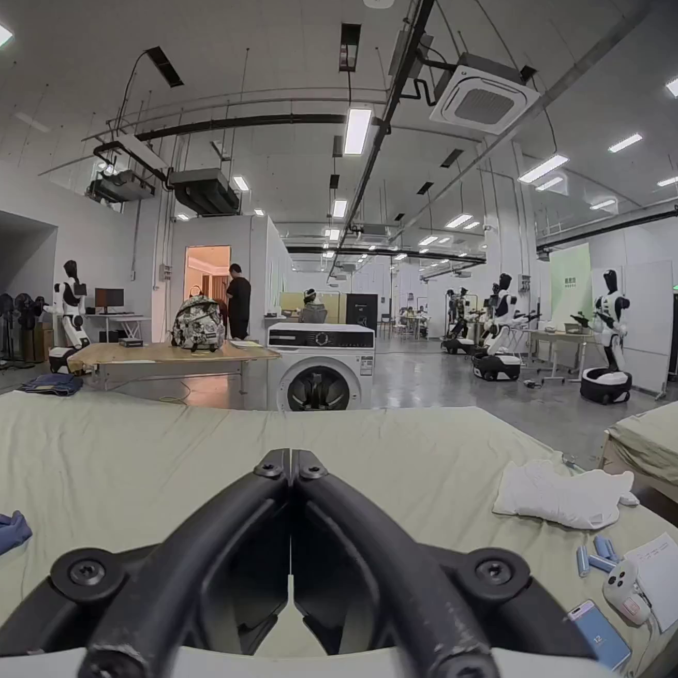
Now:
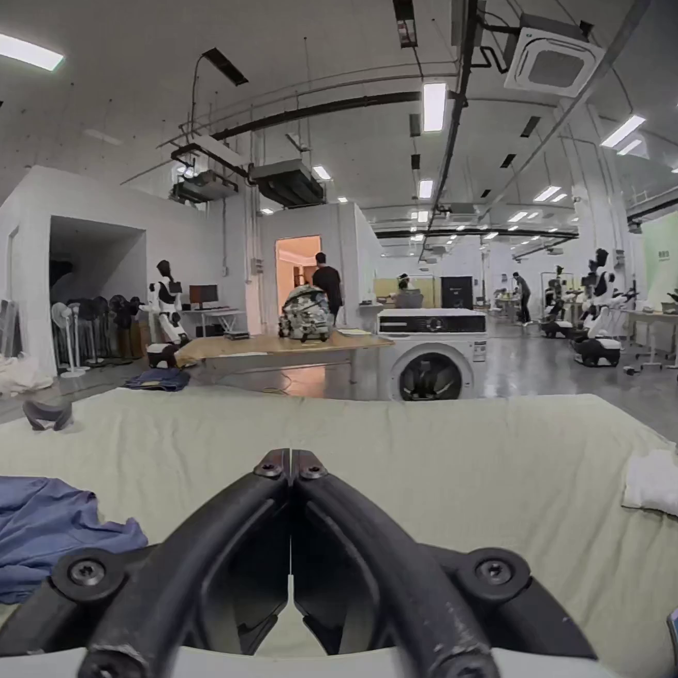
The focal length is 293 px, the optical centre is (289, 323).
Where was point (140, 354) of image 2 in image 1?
[42, 358]
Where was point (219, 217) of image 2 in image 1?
[132, 219]
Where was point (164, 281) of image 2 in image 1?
[69, 282]
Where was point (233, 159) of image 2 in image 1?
[153, 161]
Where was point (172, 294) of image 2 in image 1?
[77, 296]
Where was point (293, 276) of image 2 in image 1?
[202, 284]
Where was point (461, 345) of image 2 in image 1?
[348, 359]
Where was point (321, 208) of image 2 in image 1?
[234, 219]
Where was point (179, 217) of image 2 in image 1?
[93, 215]
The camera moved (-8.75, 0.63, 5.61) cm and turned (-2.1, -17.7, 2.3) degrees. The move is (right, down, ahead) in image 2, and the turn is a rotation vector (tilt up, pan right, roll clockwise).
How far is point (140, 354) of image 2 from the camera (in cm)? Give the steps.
Match in image 1: (42, 358)
Lens distortion: too large to triangulate
Estimated depth ≈ 471.3 cm
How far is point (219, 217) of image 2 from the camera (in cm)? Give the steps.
Match in image 1: (132, 219)
Lens distortion: too large to triangulate
Estimated depth ≈ 632.1 cm
